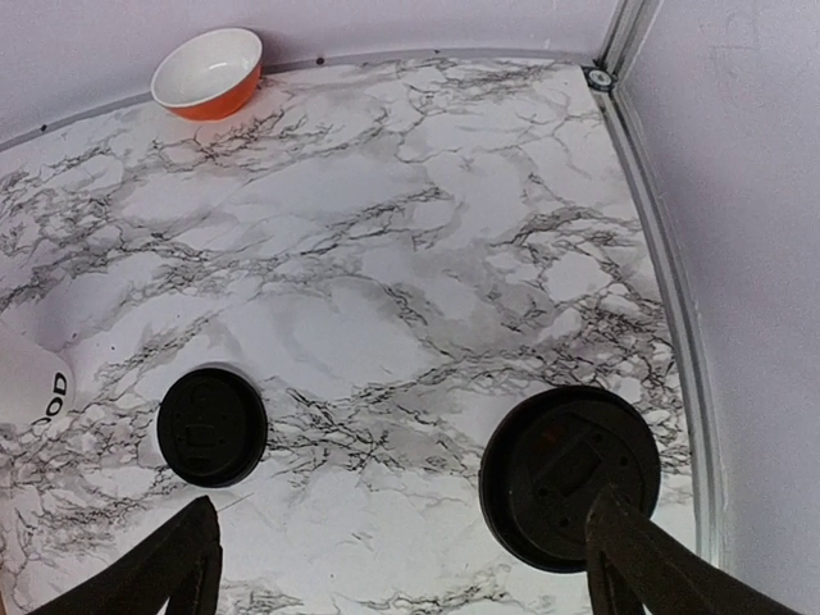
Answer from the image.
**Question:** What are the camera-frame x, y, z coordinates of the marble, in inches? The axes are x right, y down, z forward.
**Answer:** [0.1, -1.9, 13.6]

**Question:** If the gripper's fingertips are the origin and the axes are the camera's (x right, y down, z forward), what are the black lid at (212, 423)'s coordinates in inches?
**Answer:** [-5.2, 1.2, 7.5]

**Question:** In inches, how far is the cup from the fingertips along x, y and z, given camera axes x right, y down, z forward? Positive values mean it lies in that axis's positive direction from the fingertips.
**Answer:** [-11.1, 0.2, 6.5]

